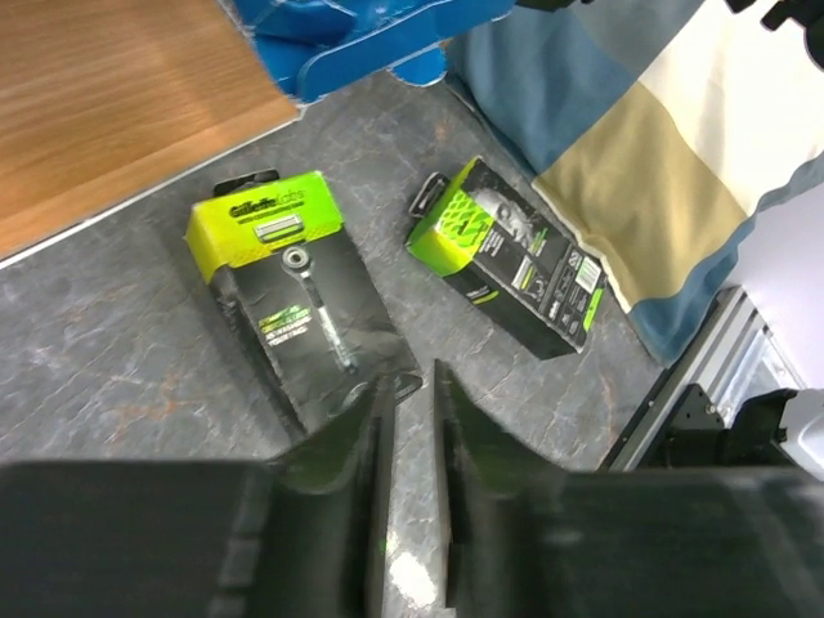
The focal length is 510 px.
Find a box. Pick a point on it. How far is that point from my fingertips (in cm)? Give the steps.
Where the fingertips would meet: pixel (413, 373), depth ~ 14.9 cm
Box: pixel (496, 250), depth ~ 44.1 cm
Ahead = object depth - fingertip depth = 44.1 - 14.9 = 29.2 cm
Right of the fingertips ~ 6.9 cm
Down from the fingertips ~ -7.1 cm
Total distance = sqrt(ahead**2 + right**2 + down**2) = sqrt(29.2**2 + 6.9**2 + (-7.1)**2) = 30.8 cm
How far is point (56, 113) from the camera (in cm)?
33.6
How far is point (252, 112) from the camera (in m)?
0.406
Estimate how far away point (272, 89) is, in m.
0.419
